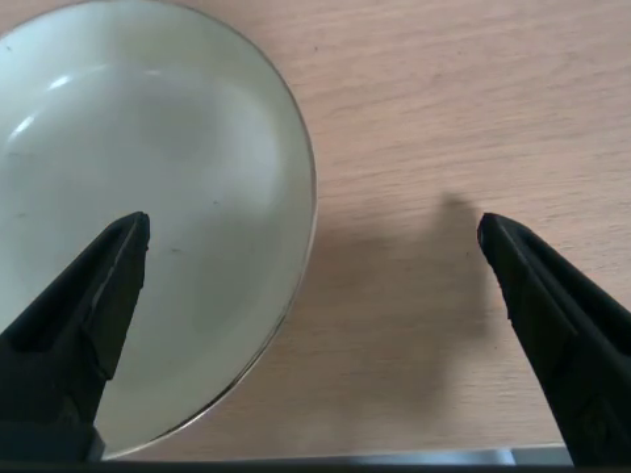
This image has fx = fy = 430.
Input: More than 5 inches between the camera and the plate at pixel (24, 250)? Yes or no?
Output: yes
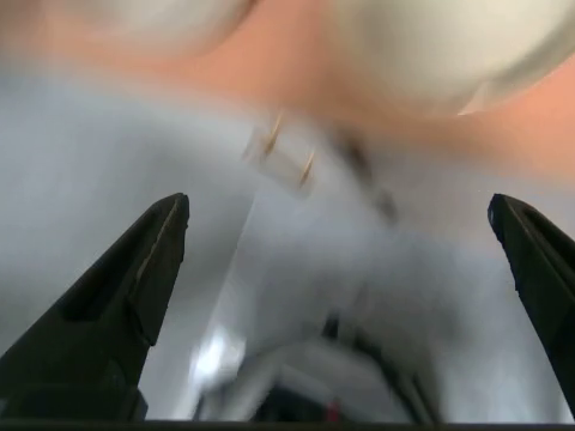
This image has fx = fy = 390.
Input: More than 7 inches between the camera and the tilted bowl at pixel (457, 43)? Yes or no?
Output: yes
